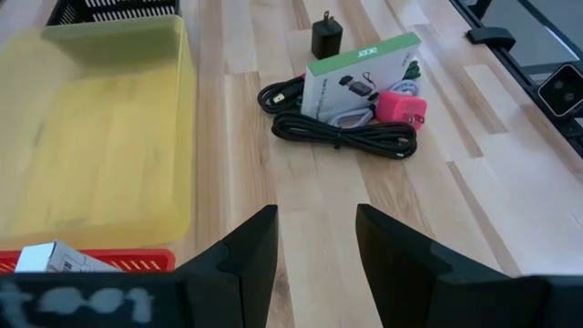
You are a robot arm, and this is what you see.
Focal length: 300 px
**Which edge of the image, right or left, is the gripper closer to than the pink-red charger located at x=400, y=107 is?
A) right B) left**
B

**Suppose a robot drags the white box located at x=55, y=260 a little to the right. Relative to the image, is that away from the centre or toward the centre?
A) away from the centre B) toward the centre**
B

